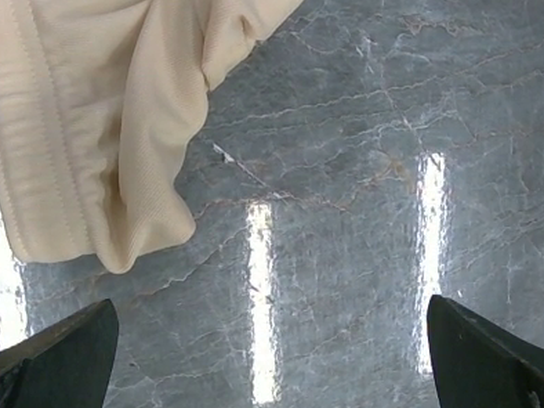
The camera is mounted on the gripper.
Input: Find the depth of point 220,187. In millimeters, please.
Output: 260 millimeters
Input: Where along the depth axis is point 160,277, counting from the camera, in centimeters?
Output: 25.5 centimeters
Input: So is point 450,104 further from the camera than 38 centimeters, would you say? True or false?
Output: false
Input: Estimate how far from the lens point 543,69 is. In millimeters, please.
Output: 312 millimeters
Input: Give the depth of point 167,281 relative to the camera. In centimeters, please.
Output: 25.6 centimeters
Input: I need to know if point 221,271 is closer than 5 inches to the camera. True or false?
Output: false
